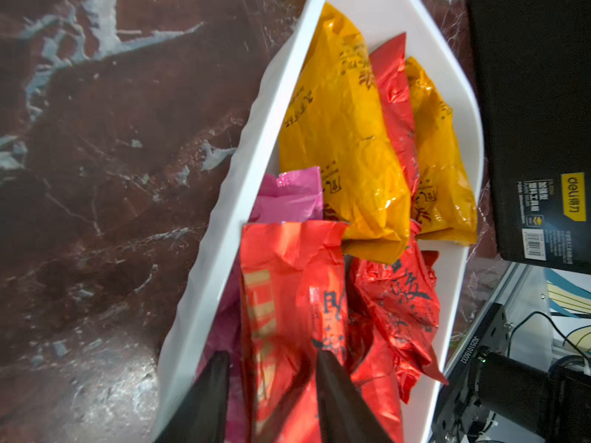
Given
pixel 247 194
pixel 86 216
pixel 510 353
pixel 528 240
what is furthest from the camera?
pixel 510 353

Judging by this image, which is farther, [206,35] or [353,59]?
[206,35]

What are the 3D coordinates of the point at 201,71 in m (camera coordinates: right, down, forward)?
(-0.052, -0.077, 0.132)

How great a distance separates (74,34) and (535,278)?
68.2 centimetres

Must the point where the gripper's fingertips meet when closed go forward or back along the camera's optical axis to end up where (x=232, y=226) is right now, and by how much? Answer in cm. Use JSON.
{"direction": "back", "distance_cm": 1.7}

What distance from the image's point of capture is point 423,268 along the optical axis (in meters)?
0.148

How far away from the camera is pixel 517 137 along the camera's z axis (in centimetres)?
32.3

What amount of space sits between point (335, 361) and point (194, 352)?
0.046 m

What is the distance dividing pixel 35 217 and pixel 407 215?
156 millimetres

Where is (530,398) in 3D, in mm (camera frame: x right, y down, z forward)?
(246, 175, 289)

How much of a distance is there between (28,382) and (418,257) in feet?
0.635

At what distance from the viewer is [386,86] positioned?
0.145 meters

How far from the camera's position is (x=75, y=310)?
102 mm

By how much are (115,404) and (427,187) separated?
0.205 meters

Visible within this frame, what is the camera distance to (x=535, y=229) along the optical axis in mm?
348

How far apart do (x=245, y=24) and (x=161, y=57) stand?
5.7 cm

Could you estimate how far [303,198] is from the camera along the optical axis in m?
0.104

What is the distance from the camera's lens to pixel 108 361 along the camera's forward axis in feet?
0.364

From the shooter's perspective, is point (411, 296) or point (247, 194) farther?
point (411, 296)

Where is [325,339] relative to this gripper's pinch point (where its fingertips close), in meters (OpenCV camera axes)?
(0.021, -0.007, 0.004)

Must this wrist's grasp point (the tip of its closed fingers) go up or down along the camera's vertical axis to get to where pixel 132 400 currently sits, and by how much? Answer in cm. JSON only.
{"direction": "down", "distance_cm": 3.5}

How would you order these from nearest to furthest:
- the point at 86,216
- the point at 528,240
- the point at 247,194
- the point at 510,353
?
1. the point at 247,194
2. the point at 86,216
3. the point at 528,240
4. the point at 510,353

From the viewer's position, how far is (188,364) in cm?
7.2

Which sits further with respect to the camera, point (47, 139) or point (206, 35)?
point (206, 35)

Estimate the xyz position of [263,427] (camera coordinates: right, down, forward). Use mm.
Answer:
(-11, 62, 80)

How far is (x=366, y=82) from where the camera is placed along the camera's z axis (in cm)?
10.7

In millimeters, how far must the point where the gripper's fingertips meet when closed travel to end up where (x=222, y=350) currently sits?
19
